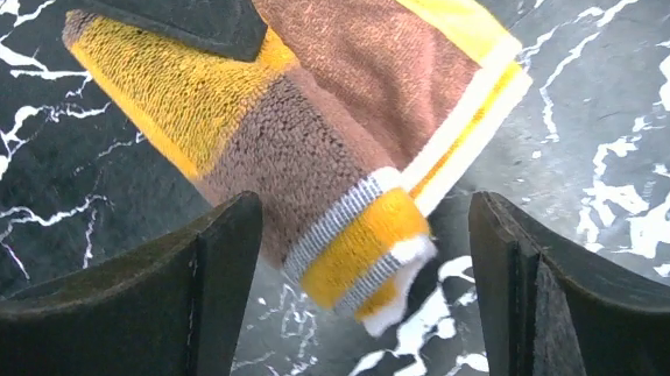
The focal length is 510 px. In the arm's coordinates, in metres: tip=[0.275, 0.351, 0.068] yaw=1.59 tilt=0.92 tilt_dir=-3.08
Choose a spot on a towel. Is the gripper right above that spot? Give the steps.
Towel: at (345, 126)
Where the gripper would land: (364, 201)
Error right in the image ≈ -0.006 m
Error up in the image ≈ 0.022 m
Image right, in the arm's axes = (cos(yaw), sin(yaw)) = (cos(1.59), sin(1.59)) = (-0.019, 1.000)
Image up, in the arm's axes = (-sin(yaw), cos(yaw)) = (-1.000, -0.019)
Move = error right × image right + error up × image up = -0.006 × (-0.019, 1.000) + 0.022 × (-1.000, -0.019) = (-0.022, -0.006) m
New position = tip + move = (0.275, 0.351) + (-0.022, -0.006) = (0.253, 0.345) m
Distance to move = √((-0.022)² + (-0.006)²) = 0.023 m
Lined up (within 0.02 m)? 0.023 ≥ 0.02, so no
